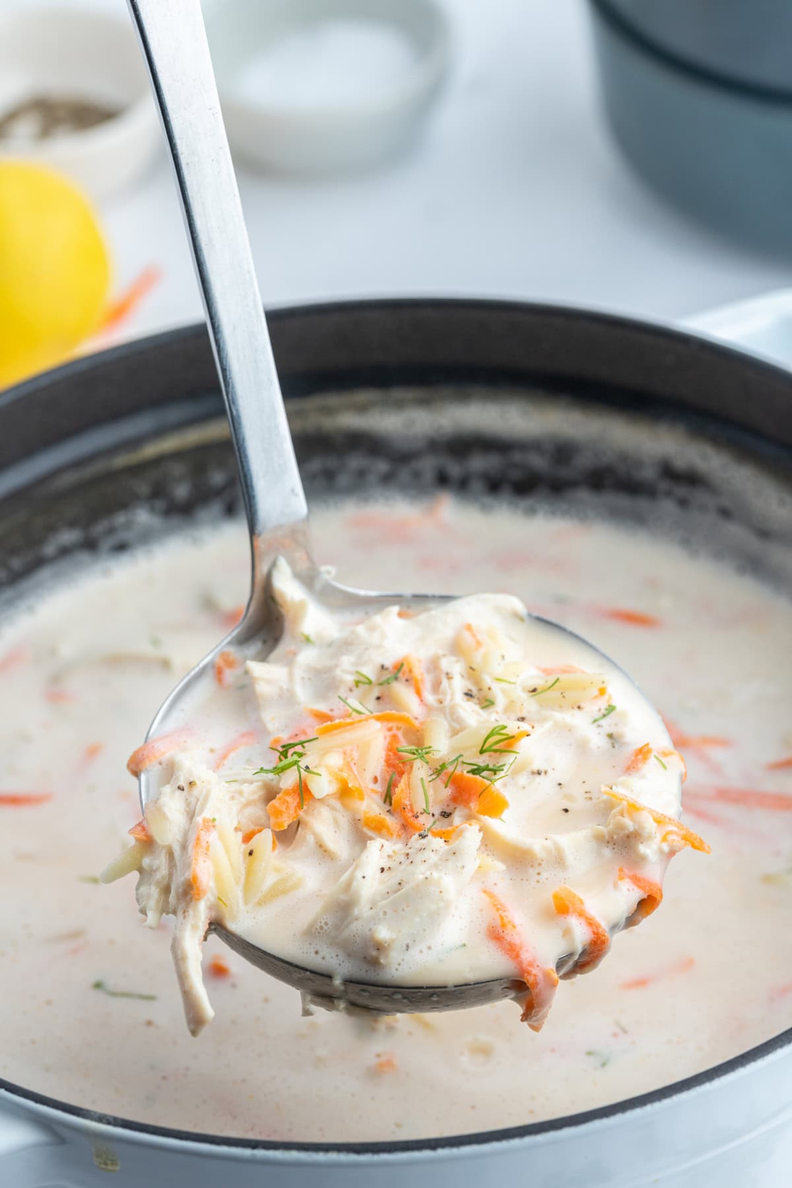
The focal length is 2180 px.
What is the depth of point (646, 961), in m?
0.435
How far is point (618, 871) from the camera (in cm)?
37.6
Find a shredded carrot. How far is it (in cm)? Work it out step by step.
Position in the image: (523, 963)
Edge pixels: (484, 888), (546, 1017)
Size in pixels = √((546 - 484)² + (1017 - 888)²) = 143 px
Actual size ≈ 2.4 cm
Distance from the camera = focal length × actual size / size in pixels = 2180 × 2.4 / 143 = 36.6 cm
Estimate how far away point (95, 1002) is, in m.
0.435
